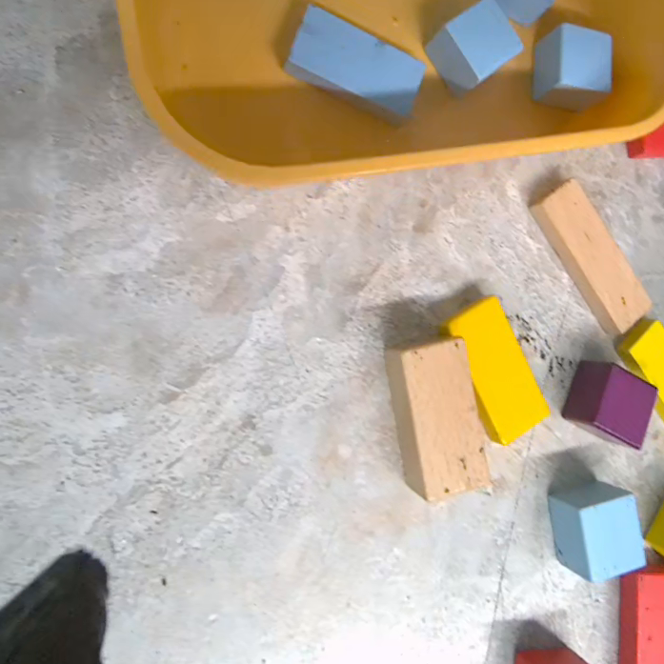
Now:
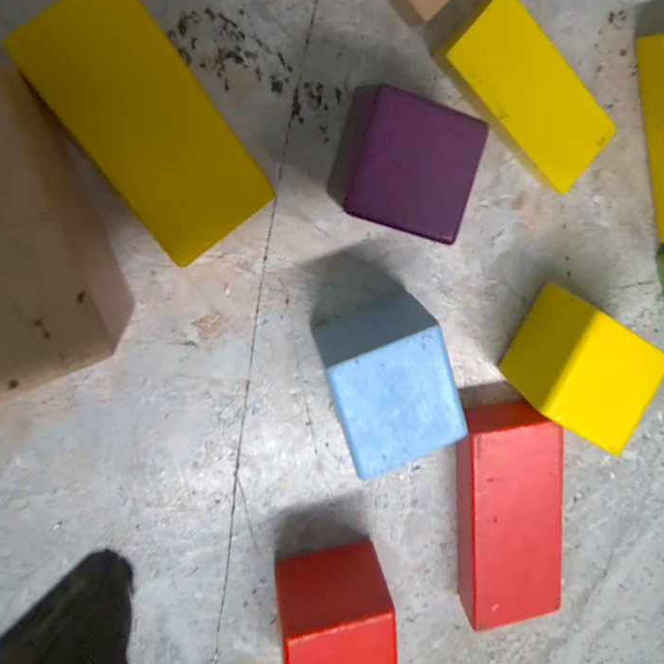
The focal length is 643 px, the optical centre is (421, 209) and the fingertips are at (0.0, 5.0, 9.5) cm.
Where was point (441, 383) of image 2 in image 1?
[634, 528]
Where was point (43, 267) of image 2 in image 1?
[470, 432]
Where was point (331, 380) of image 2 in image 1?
[575, 520]
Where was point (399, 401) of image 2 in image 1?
[613, 535]
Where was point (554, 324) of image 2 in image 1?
out of view
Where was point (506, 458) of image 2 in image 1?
[656, 594]
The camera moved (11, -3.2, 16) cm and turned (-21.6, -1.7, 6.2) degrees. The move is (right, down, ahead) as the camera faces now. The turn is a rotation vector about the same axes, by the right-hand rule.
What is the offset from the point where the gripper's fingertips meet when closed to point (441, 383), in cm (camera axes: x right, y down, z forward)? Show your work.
Match in image 1: (634, 528)
Lens distortion: small
Corrected for the turn = (634, 528) rotated by (21.6, 1.7, -6.2) degrees = (652, 242)
Shift in x = 652 - 441 = 211 px
Pixels from centre = 652 - 421 = 231 px
Depth = (focal length * move right - pixels from centre * move ahead) / shift = (643 * 11 - 231 * 16) / 211 = (7073 - 3696) / 211 = 3377 / 211 = 16.0 cm
Right of the camera ~ 0.5 cm
Down from the camera ~ 4.0 cm
Offset = (right, down, depth) - fingertips = (0.5, 4.0, 16.0) - (0.0, 5.0, 9.5) = (0.5, -1.0, 6.5) cm
Would the fingertips close on that exact spot? no
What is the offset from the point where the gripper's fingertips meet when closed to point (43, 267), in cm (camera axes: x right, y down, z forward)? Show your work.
Match in image 1: (470, 432)
Lens distortion: small
Corrected for the turn = (470, 432) rotated by (21.6, 1.7, -6.2) degrees = (496, 175)
Shift in x = 496 - 43 = 453 px
Pixels from centre = 496 - 421 = 75 px
Depth = (focal length * move right - pixels from centre * move ahead) / shift = (643 * 11 - 75 * 16) / 453 = (7073 - 1200) / 453 = 5873 / 453 = 13.0 cm
Right of the camera = (x - centre x) * depth / focal length = (43 - 421) * 13.0 / 643 = -7.6 cm
Down from the camera = (y - centre y) * depth / focal length = (267 - 209) * 13.0 / 643 = 1.2 cm
Offset = (right, down, depth) - fingertips = (-7.6, 1.2, 13.0) - (0.0, 5.0, 9.5) = (-7.6, -3.8, 3.5) cm
Would the fingertips close on that exact spot? no
